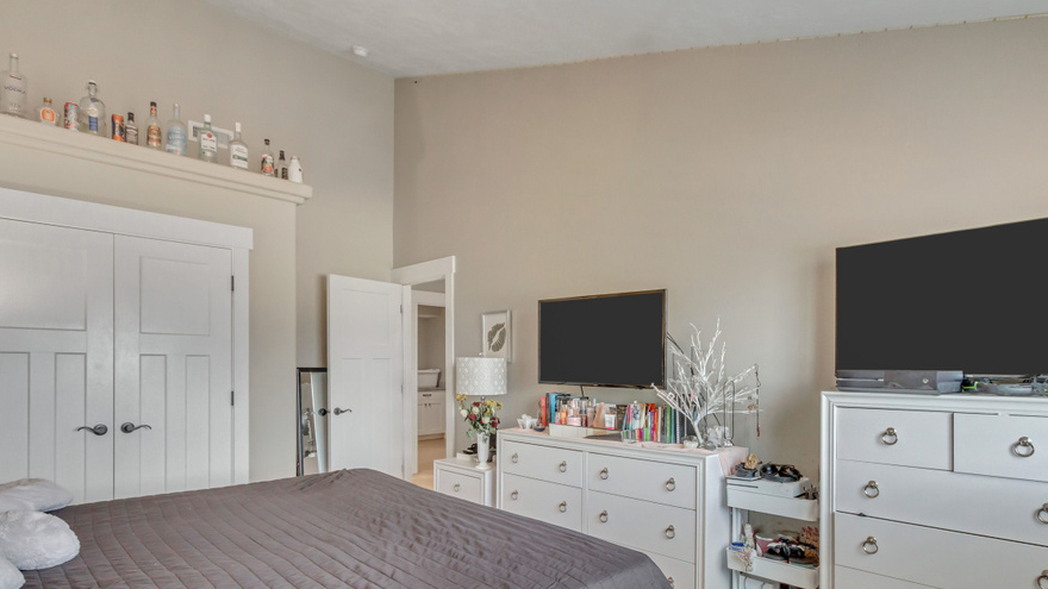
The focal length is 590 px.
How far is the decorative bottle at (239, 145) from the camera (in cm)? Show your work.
Endpoints: (237, 121), (239, 168)
Physical size ≈ 30.0 cm
Apparent size = √((239 - 237)² + (168 - 121)²) = 47 px
Distance = focal length · physical size / apparent size = 590 · 30.0 / 47 = 376.6 cm
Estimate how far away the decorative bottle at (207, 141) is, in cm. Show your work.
Endpoints: (207, 113), (209, 162)
Physical size ≈ 29.9 cm
Apparent size = √((209 - 207)² + (162 - 113)²) = 49 px
Distance = focal length · physical size / apparent size = 590 · 29.9 / 49 = 360.0 cm
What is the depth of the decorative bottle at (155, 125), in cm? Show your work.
Endpoints: (152, 101), (154, 148)
Physical size ≈ 27.7 cm
Apparent size = √((154 - 152)² + (148 - 101)²) = 47 px
Distance = focal length · physical size / apparent size = 590 · 27.7 / 47 = 347.7 cm
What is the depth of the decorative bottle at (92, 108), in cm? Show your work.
Endpoints: (91, 80), (93, 134)
Physical size ≈ 29.4 cm
Apparent size = √((93 - 91)² + (134 - 80)²) = 54 px
Distance = focal length · physical size / apparent size = 590 · 29.4 / 54 = 321.2 cm
